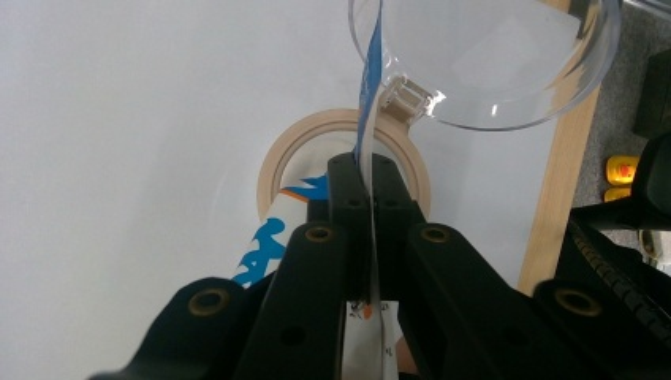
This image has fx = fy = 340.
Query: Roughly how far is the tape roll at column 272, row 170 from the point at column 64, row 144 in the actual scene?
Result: 17.3 cm
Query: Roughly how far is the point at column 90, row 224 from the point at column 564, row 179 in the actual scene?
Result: 36.2 cm
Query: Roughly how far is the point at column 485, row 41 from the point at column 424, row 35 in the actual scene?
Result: 5.0 cm
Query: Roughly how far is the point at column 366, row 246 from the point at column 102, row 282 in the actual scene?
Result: 21.7 cm
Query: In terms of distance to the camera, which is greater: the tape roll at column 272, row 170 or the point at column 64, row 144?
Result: The point at column 64, row 144
